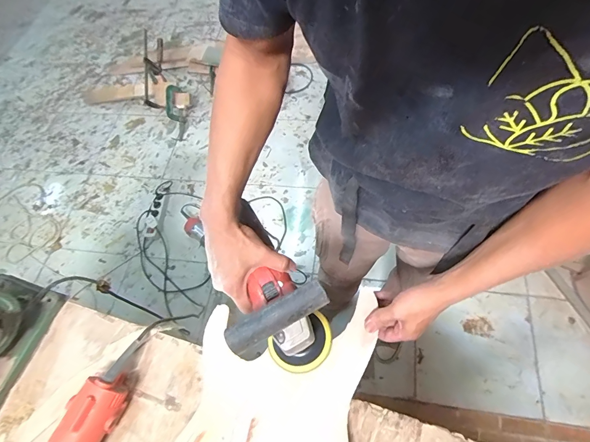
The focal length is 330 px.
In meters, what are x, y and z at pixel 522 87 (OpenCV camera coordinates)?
(0.135, -0.079, 0.191)

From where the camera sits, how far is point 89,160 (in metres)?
1.752

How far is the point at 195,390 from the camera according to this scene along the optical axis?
544mm

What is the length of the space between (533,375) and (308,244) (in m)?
0.911

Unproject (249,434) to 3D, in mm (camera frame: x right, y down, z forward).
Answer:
(-63, 300, 473)

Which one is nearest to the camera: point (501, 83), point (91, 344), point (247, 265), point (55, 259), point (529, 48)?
point (529, 48)

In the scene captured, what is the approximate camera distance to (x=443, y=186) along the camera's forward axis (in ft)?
1.046

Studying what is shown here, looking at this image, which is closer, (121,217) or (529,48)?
(529,48)

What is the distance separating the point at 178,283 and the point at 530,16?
140.3 centimetres

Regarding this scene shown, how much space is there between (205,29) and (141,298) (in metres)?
1.738

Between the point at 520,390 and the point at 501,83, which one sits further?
the point at 520,390

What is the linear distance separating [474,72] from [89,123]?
6.996 ft

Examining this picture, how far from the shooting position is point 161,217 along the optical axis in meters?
1.507

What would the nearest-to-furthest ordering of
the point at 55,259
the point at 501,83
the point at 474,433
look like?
1. the point at 501,83
2. the point at 474,433
3. the point at 55,259

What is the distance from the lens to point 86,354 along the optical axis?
0.597 meters

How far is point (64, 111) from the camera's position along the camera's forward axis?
1956 millimetres

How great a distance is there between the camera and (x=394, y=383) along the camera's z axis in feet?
3.685

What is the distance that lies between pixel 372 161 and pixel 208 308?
1.126 meters

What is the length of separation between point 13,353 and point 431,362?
1.136m

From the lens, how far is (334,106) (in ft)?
1.474

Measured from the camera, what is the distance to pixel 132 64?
2016 millimetres

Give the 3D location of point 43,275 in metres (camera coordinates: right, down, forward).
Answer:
(-1.031, 0.226, 1.434)

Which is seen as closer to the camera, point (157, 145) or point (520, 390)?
point (520, 390)
